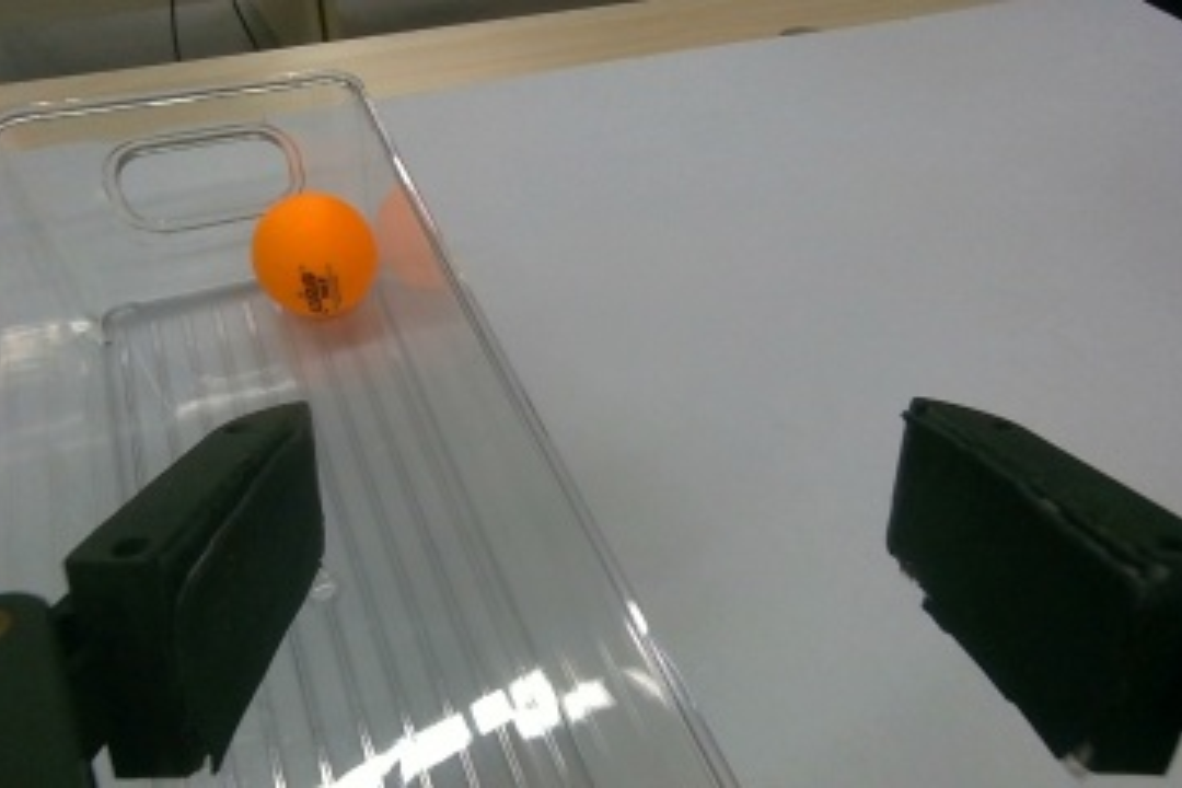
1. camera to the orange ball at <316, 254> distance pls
22.2 cm.
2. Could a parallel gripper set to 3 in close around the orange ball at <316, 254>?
Yes.
